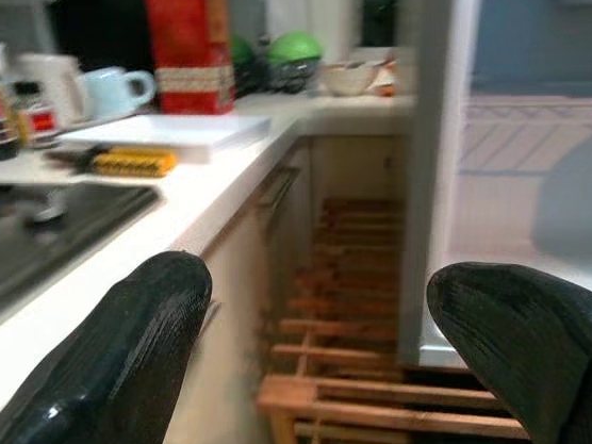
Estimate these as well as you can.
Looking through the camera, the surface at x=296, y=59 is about 103.2 cm away.
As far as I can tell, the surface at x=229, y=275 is 51.0 cm from the camera.
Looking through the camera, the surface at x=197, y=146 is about 49.5 cm away.
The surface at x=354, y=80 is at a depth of 94.6 cm.
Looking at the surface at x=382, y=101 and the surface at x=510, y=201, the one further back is the surface at x=382, y=101.
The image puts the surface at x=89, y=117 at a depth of 70.6 cm.
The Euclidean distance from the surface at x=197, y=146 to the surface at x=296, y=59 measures 62.5 cm.
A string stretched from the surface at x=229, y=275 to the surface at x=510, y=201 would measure 34.7 cm.
